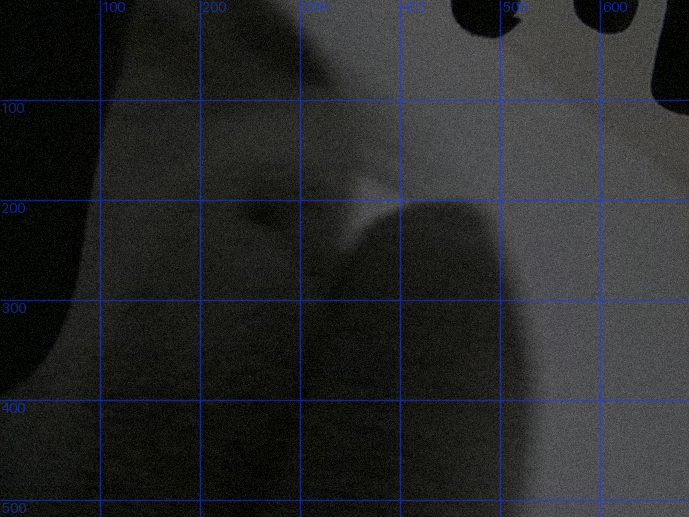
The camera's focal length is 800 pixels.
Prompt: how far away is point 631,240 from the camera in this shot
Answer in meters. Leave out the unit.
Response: 0.620

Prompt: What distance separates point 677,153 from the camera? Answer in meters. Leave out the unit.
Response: 0.776

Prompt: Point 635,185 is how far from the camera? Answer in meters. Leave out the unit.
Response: 0.709

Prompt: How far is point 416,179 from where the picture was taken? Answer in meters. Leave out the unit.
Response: 0.469

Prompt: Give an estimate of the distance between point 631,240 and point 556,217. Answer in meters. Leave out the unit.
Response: 0.104

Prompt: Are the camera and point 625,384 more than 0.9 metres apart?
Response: No

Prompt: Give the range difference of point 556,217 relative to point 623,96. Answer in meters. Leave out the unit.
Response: -0.180

